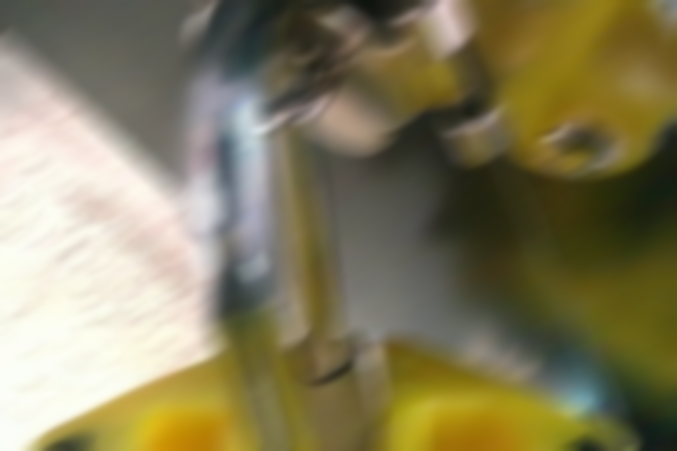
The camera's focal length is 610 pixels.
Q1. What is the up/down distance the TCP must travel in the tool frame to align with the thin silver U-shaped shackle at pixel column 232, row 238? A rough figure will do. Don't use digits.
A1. four centimetres up

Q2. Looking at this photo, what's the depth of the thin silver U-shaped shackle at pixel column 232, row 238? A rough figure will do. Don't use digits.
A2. five centimetres

